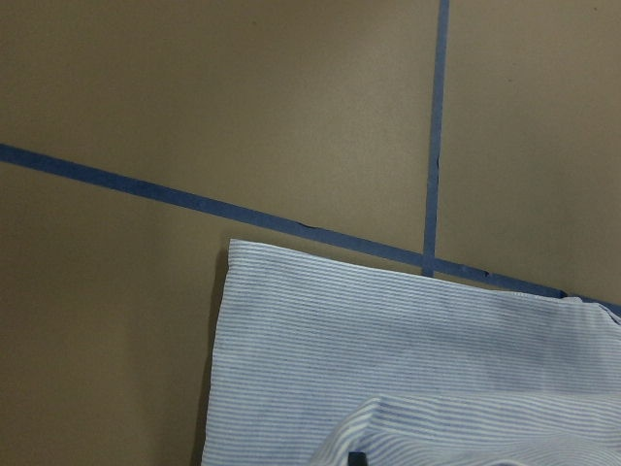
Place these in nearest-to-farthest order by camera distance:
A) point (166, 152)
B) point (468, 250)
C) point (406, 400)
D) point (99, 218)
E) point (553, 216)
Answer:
1. point (406, 400)
2. point (99, 218)
3. point (166, 152)
4. point (468, 250)
5. point (553, 216)

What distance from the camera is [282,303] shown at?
0.912ft

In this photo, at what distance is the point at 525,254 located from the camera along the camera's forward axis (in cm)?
36.0

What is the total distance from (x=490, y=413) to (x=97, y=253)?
0.773 ft

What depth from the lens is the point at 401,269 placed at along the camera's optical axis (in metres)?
0.321

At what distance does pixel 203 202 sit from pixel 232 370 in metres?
0.103

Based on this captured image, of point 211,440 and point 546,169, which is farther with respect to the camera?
point 546,169

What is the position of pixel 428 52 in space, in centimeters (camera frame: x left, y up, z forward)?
(-9.8, 15.3, 37.7)

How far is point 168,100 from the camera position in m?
0.292

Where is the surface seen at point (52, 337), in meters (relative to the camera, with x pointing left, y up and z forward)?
(0.137, -0.054, 0.239)

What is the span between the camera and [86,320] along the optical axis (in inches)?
9.67

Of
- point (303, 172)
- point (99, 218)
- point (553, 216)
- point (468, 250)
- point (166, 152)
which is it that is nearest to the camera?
point (99, 218)

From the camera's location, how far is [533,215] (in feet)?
1.224

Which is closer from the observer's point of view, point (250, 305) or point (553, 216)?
point (250, 305)

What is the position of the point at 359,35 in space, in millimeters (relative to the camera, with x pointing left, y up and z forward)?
(-38, 158, 357)

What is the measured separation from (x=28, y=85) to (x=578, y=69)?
0.469 metres

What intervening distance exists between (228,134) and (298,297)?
0.117 metres

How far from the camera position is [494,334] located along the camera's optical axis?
323mm

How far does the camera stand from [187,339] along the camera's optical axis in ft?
0.857

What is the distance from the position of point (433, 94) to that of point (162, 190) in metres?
0.228

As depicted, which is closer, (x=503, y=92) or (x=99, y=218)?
(x=99, y=218)

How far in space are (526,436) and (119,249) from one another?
253 millimetres

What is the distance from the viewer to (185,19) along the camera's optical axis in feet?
1.017
